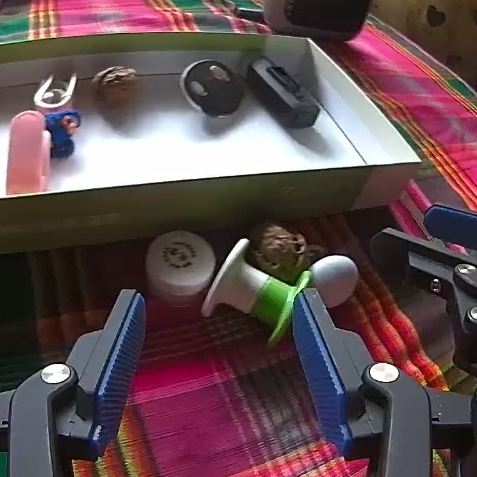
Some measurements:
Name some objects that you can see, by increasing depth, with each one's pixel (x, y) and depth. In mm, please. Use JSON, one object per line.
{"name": "green and white toy", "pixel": [237, 284], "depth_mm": 135}
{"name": "white round container", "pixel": [179, 265], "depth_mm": 146}
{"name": "pink plastic object", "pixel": [29, 162], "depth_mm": 157}
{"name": "blue toy", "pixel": [61, 125], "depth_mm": 190}
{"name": "black round object", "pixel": [210, 86], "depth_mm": 236}
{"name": "black rectangular device", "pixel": [282, 95], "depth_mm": 241}

